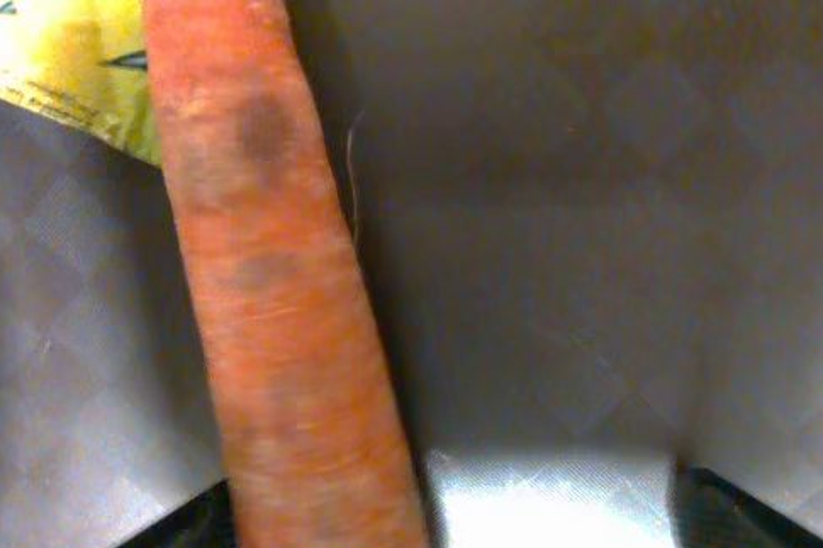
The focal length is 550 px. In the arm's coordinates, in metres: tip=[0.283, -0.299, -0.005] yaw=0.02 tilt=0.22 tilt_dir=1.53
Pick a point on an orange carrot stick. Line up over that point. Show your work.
Orange carrot stick: pixel (314, 447)
Spot straight below the gripper: (458, 493)
Error right in the picture ≈ -0.020 m
Error up in the picture ≈ 0.018 m
Picture right, in the arm's axes = (cos(yaw), sin(yaw)) = (cos(0.02), sin(0.02)) = (1.000, 0.020)
Picture up, in the arm's axes = (-sin(yaw), cos(yaw)) = (-0.020, 1.000)
Move = error right × picture right + error up × picture up = -0.020 × (1.000, 0.020) + 0.018 × (-0.020, 1.000) = (-0.020, 0.018) m
New position = tip + move = (0.283, -0.299) + (-0.020, 0.018) = (0.263, -0.281) m
Length of the move = √((-0.020)² + 0.018²) = 0.027 m
Lined up before the move (within 0.02 m)? 0.027 ≥ 0.02, so no
